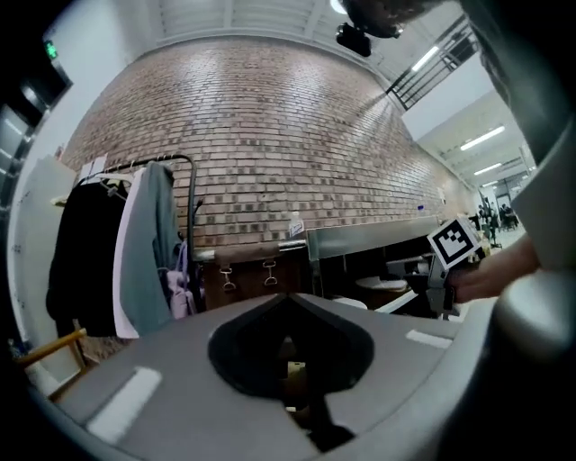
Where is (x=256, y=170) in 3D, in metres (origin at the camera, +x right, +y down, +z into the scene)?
(-0.202, -0.373, 0.824)

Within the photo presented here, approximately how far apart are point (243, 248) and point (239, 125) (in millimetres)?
1012

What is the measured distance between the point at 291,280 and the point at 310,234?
132 mm

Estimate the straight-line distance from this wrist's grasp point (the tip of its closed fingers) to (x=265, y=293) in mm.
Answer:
253

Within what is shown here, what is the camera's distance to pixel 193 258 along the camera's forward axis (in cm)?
30.9

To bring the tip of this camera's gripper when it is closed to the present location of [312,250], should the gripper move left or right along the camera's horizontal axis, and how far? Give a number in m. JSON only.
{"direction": "right", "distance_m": 0.053}

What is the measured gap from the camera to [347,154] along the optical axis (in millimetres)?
1065

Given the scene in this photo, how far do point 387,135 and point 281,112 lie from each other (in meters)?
1.483

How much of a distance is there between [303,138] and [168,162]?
1007 millimetres

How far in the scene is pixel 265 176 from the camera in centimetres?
83.4

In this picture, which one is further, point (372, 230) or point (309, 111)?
point (309, 111)

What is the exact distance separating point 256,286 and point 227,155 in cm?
84.8

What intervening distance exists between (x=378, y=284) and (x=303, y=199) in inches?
25.56

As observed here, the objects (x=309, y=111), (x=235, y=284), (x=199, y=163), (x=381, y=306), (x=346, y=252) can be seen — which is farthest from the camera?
(x=309, y=111)

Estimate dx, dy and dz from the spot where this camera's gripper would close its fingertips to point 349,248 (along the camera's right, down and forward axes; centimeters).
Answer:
(15.9, 0.0, 23.9)

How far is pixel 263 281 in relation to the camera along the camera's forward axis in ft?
1.060

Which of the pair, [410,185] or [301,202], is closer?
[301,202]

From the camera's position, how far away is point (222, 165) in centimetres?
77.2

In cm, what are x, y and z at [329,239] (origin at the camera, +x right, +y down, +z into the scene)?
(10.7, 3.0, 34.2)

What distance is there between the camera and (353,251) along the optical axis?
13.77 inches

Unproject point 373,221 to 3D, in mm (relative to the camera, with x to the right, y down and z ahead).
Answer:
(706, -54, 1012)

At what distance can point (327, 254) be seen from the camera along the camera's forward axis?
1.102 ft

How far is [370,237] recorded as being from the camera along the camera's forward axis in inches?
14.37

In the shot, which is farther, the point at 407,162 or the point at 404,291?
the point at 407,162

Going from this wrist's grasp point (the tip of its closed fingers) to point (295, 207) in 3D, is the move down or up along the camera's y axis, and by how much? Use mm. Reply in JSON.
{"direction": "up", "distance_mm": 186}

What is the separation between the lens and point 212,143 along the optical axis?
77.4cm

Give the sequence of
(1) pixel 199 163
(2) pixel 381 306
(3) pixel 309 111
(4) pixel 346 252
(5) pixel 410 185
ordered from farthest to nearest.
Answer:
(5) pixel 410 185
(3) pixel 309 111
(1) pixel 199 163
(2) pixel 381 306
(4) pixel 346 252
